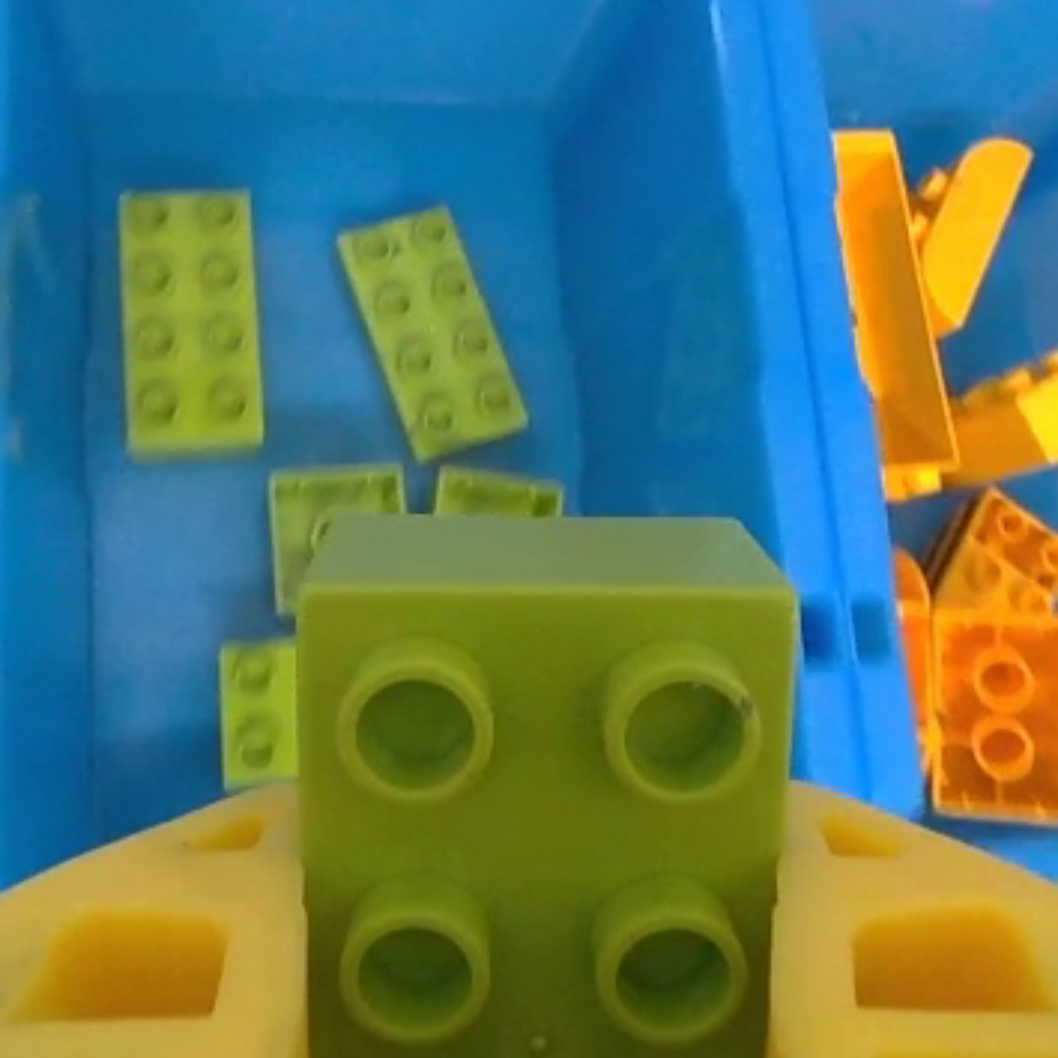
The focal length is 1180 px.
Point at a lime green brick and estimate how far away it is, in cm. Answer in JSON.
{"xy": [545, 706], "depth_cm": 6.8}
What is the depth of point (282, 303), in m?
0.309
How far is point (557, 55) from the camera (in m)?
0.304
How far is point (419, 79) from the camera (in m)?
0.311
